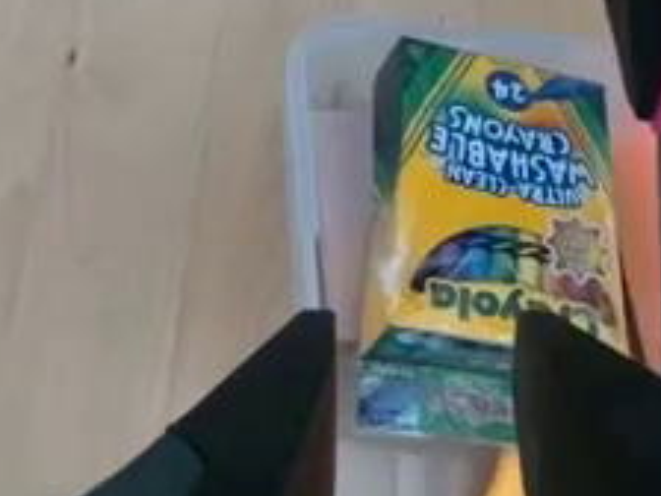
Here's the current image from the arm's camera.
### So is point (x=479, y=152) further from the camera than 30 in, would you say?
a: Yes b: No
b

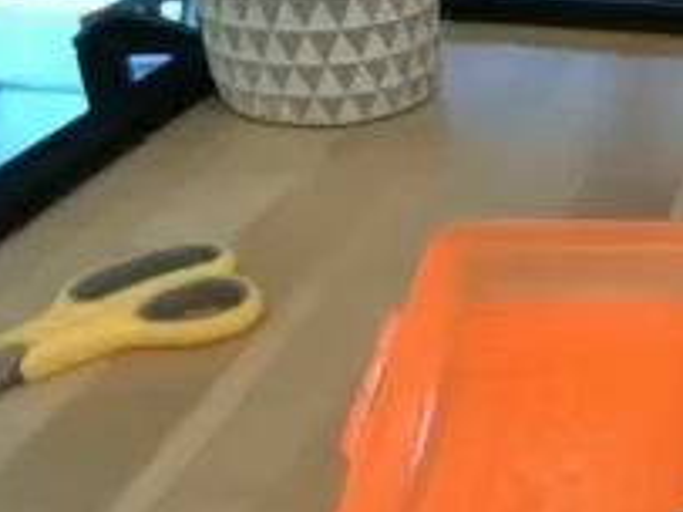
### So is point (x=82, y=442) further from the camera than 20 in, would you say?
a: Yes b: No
b

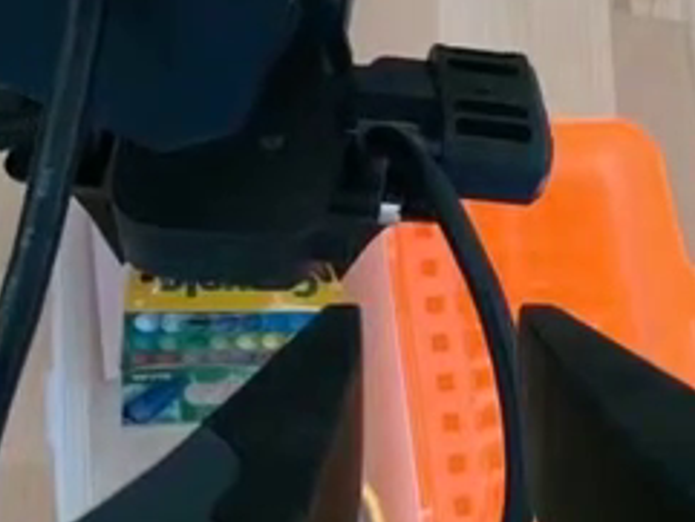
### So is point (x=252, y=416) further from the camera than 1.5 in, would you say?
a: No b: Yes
b

